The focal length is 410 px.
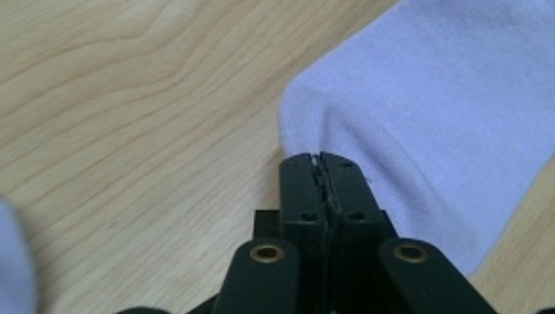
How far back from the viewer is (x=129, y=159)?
5.74 inches

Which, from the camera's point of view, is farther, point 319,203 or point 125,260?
point 125,260

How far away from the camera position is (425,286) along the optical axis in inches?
2.48

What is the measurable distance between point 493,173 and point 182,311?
121mm

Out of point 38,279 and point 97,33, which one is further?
point 97,33

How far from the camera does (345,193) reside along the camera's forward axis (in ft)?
0.284

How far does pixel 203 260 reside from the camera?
13.3 centimetres

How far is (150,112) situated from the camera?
0.155 metres

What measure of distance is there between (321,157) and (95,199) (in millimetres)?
80

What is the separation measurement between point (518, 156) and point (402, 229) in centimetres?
6.9

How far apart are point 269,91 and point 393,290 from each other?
0.373 feet

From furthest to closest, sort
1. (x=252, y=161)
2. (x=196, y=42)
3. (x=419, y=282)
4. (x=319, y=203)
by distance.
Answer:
(x=196, y=42) > (x=252, y=161) > (x=319, y=203) > (x=419, y=282)

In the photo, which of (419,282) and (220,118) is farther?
(220,118)

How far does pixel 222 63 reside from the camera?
170 millimetres

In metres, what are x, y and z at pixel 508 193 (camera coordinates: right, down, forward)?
(0.087, 0.014, 0.154)

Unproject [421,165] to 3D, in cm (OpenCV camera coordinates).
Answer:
(5.0, 0.3, 14.4)

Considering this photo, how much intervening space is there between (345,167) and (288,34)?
0.100 m

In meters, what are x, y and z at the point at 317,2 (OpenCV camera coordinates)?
(0.018, -0.072, 0.192)

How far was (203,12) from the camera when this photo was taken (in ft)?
0.593

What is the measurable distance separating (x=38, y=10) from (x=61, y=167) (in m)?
0.075

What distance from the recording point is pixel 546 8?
16.3 cm

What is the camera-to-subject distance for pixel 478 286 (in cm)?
13.6

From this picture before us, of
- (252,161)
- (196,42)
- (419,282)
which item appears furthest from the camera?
(196,42)
